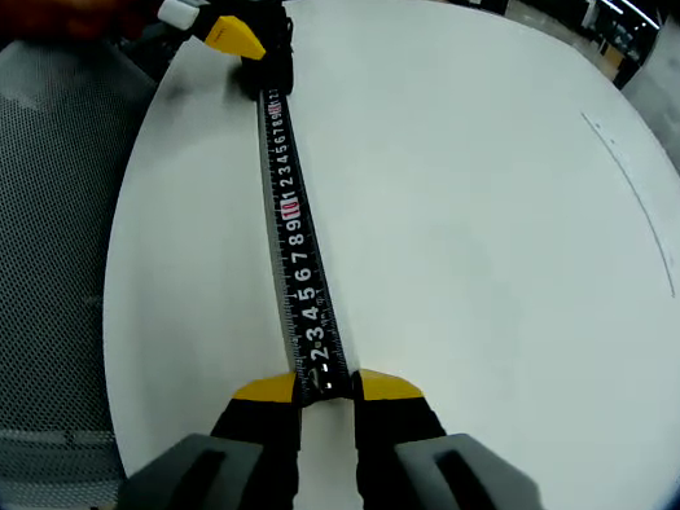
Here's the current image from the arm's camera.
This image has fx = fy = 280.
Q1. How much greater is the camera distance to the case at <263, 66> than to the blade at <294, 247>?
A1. Around 39 mm

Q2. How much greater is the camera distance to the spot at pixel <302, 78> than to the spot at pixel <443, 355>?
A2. Around 93 mm

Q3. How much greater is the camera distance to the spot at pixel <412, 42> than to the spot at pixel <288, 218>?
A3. Around 124 mm

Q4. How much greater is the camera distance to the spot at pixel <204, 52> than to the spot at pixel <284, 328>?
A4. Around 136 mm

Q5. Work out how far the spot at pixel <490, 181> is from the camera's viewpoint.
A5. Around 180 mm

